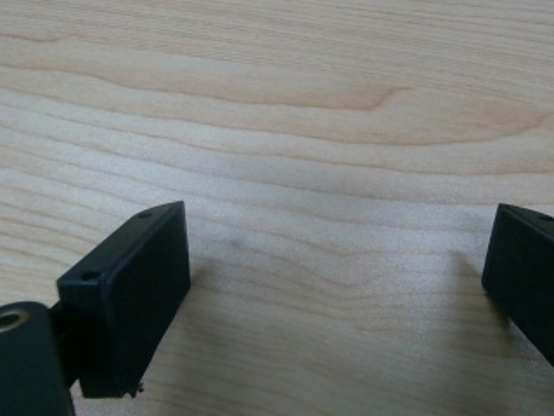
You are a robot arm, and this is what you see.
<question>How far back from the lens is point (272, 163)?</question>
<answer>4.6 inches</answer>
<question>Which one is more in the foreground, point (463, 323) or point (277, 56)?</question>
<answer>point (463, 323)</answer>
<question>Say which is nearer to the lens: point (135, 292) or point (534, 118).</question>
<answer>point (135, 292)</answer>
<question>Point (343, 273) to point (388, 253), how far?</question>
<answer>0.5 inches</answer>
